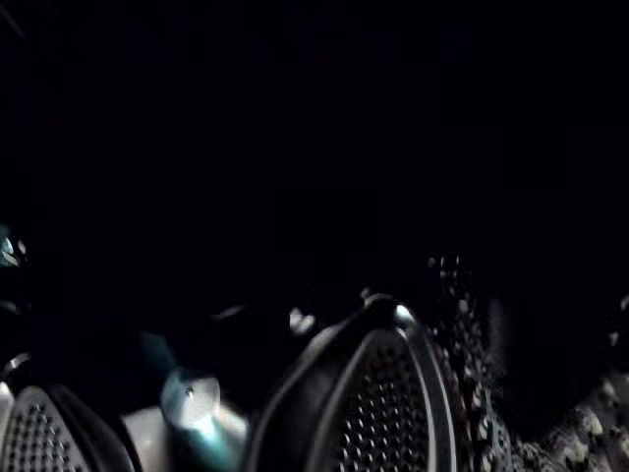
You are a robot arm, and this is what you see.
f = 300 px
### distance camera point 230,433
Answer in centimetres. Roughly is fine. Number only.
12

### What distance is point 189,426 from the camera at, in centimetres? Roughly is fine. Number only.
15

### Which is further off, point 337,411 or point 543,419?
point 543,419

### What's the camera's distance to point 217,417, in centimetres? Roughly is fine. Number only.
12

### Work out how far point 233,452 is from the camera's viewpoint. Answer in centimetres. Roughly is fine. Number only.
11

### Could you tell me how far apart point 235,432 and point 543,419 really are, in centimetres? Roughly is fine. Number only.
21

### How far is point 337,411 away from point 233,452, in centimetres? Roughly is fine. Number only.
4

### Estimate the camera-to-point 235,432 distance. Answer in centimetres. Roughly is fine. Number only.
11

